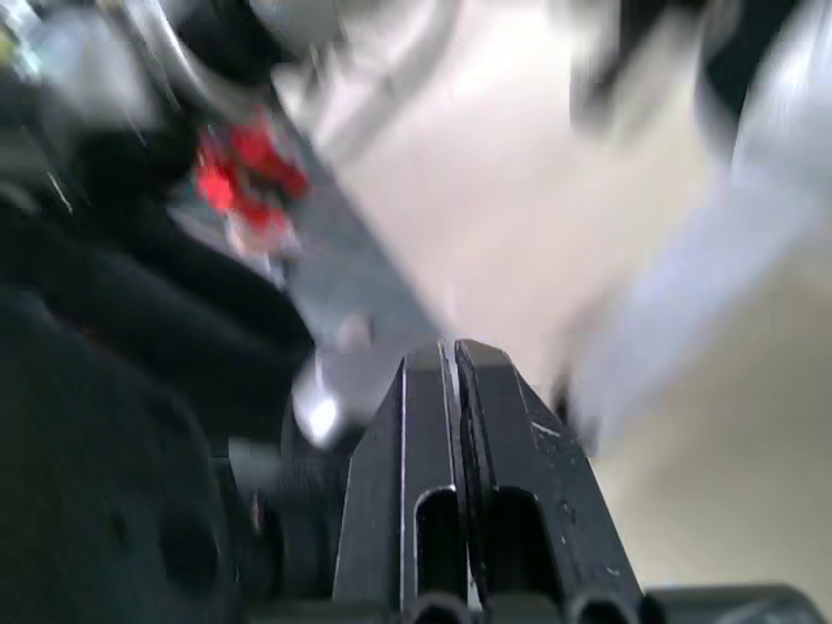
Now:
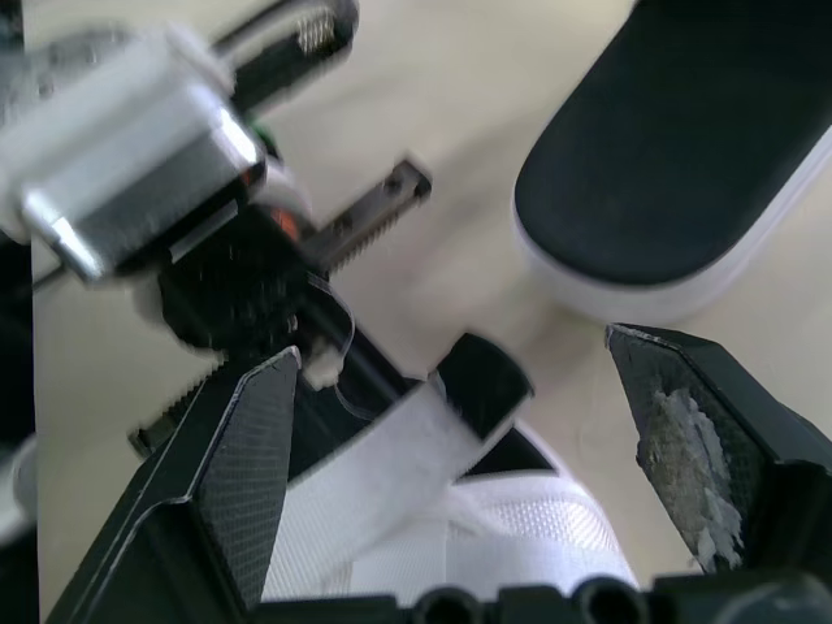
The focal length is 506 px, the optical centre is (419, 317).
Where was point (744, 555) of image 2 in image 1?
on the gripper
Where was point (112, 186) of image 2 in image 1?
out of view
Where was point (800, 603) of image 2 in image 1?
on the gripper
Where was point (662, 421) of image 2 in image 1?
on the gripper
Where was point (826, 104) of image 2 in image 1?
out of view
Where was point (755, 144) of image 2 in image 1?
out of view
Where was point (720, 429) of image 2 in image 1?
on the gripper
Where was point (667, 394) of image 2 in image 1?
on the gripper
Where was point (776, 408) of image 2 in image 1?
on the gripper
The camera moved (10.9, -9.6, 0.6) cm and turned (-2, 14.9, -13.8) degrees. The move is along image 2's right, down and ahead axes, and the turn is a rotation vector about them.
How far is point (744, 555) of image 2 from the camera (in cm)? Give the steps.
Match in image 1: it moves with the camera, so can't triangulate
Estimated depth ≈ 6.4 cm
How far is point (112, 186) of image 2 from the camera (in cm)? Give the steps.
Match in image 1: out of view, so can't triangulate
Estimated depth ≈ 8.2 cm
